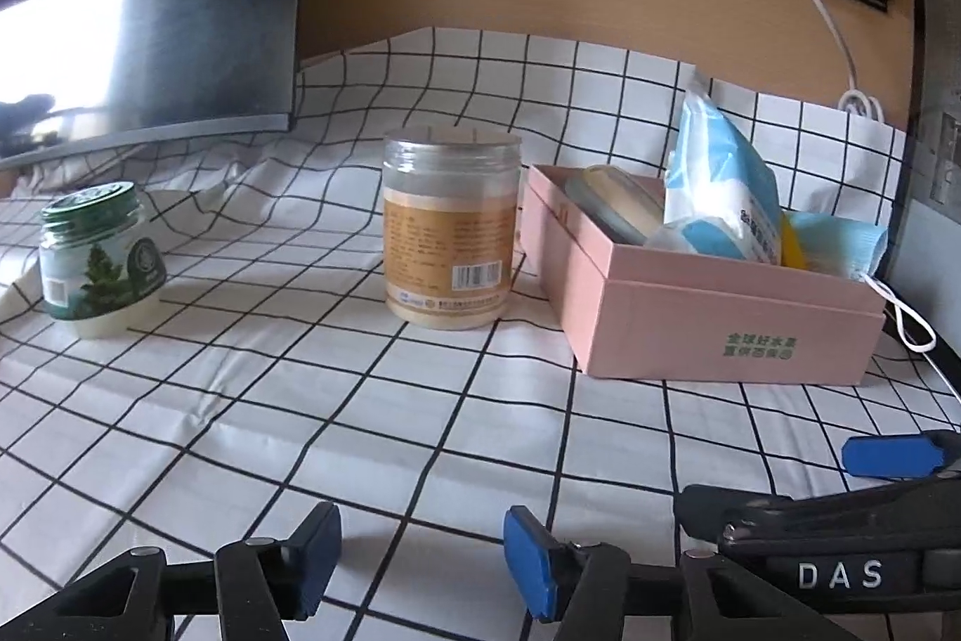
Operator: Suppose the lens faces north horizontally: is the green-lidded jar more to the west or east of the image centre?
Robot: West
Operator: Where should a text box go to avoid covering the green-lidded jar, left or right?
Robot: Right
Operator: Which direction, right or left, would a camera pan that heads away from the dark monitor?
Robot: Right
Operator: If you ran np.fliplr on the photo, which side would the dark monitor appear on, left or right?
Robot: Right
